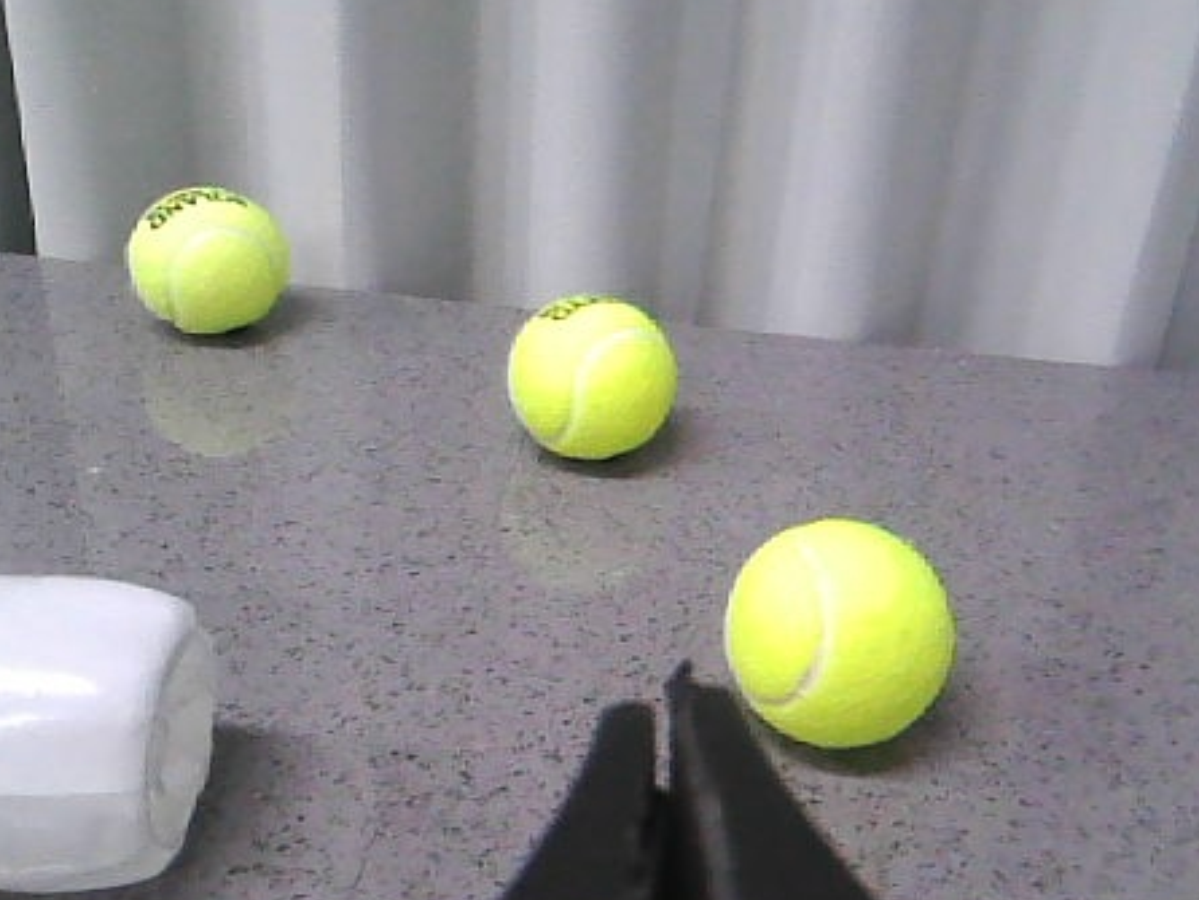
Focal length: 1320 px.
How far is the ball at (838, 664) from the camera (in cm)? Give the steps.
Actual span ≈ 6.6 cm
Edge pixels: (838, 519), (838, 748)
Span in the image = 748 − 519 = 229 px
Depth = focal length × actual span ÷ span in the image = 1320 × 6.6 ÷ 229 = 38.0 cm
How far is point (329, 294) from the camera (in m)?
0.680
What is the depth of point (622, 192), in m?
0.660
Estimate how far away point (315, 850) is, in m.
0.349
